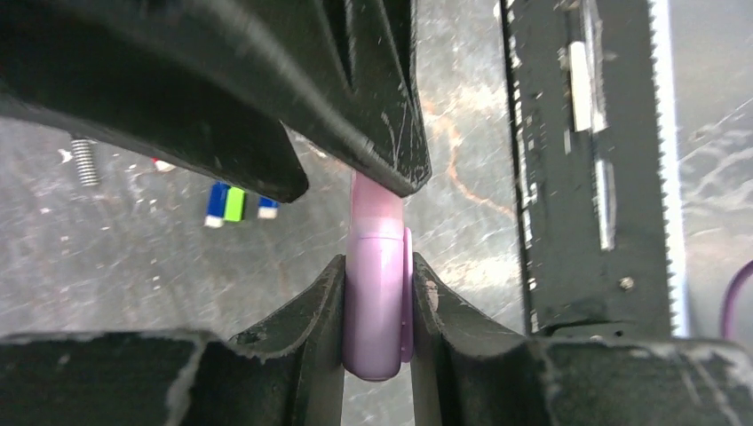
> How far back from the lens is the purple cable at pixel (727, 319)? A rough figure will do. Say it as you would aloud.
Thirty-one centimetres
